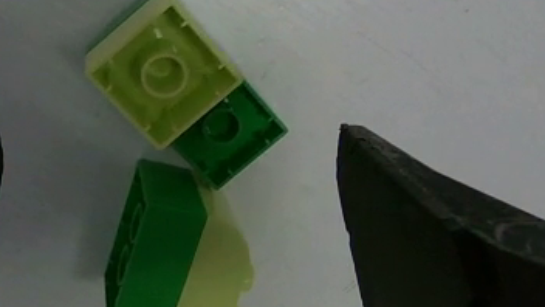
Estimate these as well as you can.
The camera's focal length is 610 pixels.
<question>Treated as a south-up map, would the dark green lego at (163, 219) lie to the north of the pale yellow-green lego at (222, 273)?
a) yes
b) no</question>
<answer>b</answer>
<question>Which way, right or left, should the dark green lego at (163, 219) be pushed, as seen from the camera, to bring it to the middle of the picture?
a) left
b) right</question>
<answer>b</answer>
